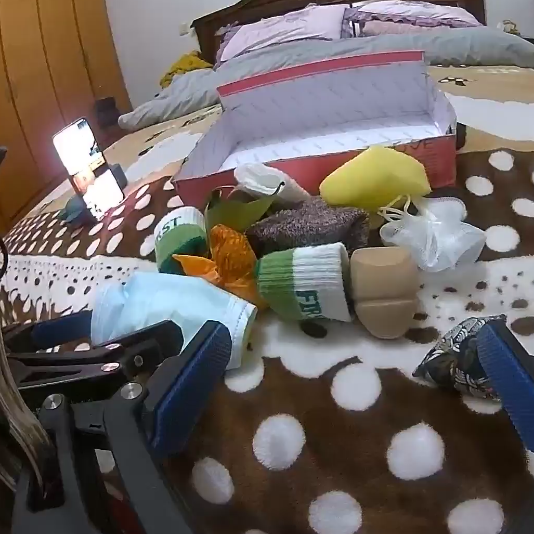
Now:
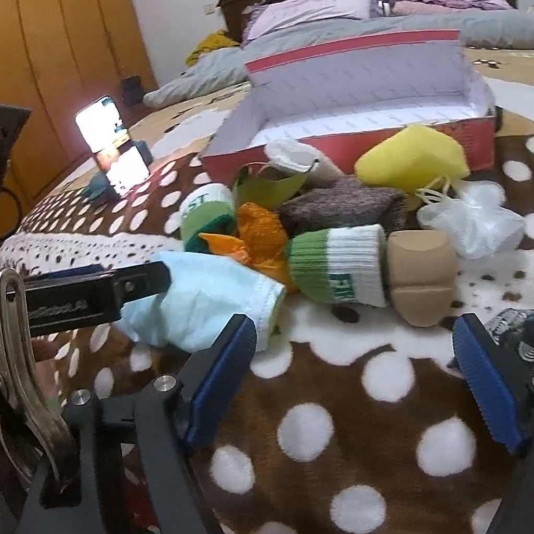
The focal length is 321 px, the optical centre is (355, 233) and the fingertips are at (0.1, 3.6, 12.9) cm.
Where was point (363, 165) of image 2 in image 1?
[327, 186]
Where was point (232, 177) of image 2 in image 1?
[204, 200]
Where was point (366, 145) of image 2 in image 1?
[331, 167]
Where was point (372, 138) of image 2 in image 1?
[336, 159]
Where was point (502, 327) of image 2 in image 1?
[462, 334]
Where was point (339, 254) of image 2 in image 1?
[304, 272]
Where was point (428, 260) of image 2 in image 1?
[390, 275]
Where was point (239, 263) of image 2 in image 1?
[211, 284]
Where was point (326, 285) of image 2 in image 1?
[294, 301]
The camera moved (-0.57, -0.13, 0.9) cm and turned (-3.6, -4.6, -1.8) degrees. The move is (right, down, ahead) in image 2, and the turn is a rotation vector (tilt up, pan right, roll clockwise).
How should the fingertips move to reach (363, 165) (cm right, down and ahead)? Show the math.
Match in image 1: (327, 186)
Lens distortion: small
Without the rotation = (327, 186) rotated by (3.6, 4.6, 1.8) degrees = (354, 165)
Parallax in x = 354 - 363 = -9 px, too small to triangulate
Depth ~ 20.4 cm
Right of the camera = (x - centre x) * depth / focal length = (363 - 355) * 20.4 / 321 = 0.5 cm
Down from the camera = (y - centre y) * depth / focal length = (165 - 233) * 20.4 / 321 = -4.3 cm
From the fingertips = (right, down, depth) - fingertips = (0.5, -4.3, 20.4) - (0.1, 3.6, 12.9) = (0.4, -7.9, 7.5) cm
Between the fingers? no
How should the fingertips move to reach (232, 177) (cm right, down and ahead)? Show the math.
Match in image 1: (204, 200)
Lens distortion: too large to triangulate
Depth ~ 29.6 cm
Right of the camera ~ -12.0 cm
Down from the camera ~ -5.6 cm
From the fingertips = (right, down, depth) - fingertips = (-12.0, -5.6, 29.6) - (0.1, 3.6, 12.9) = (-12.1, -9.2, 16.7) cm
Between the fingers? no
